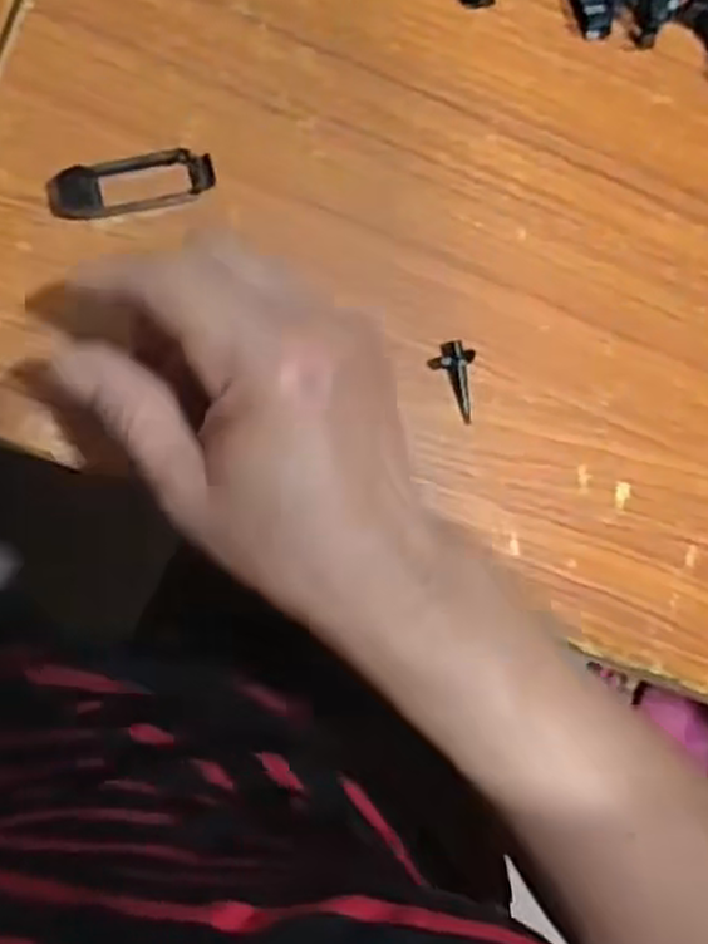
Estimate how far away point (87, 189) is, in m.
0.34
